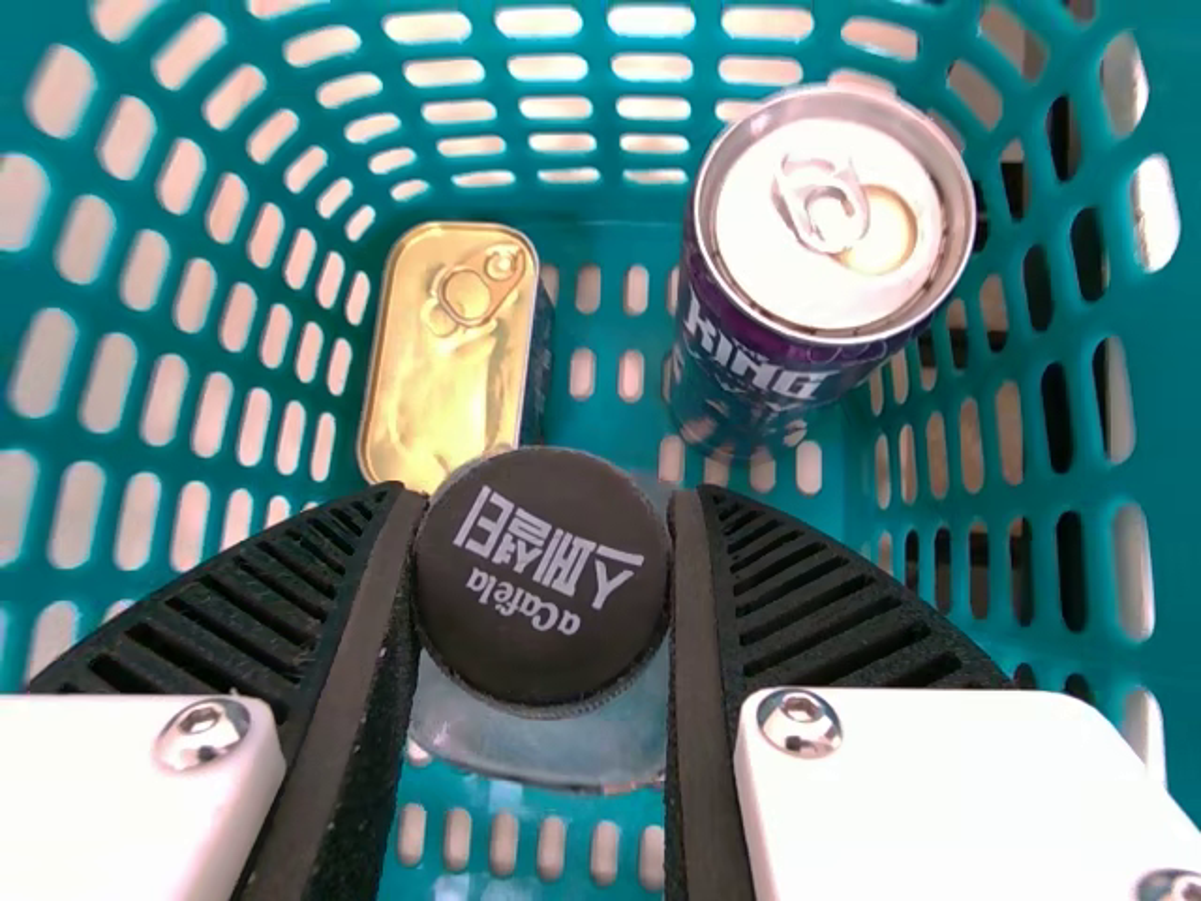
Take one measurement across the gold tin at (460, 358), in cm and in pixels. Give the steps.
Real size ≈ 5.5 cm
Edge pixels: (373, 346), (525, 367)
Apparent size = √((525 - 373)² + (367 - 346)²) = 153 px
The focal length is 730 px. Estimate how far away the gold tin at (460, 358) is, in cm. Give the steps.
Distance from the camera = focal length × real size / apparent size = 730 × 5.5 / 153 = 26.2 cm
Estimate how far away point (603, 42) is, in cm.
22.3
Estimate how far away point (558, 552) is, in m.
0.106
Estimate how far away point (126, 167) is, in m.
0.185
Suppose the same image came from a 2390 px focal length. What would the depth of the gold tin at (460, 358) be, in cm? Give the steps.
Distance from the camera = focal length × real size / apparent size = 2390 × 5.5 / 153 = 85.9 cm
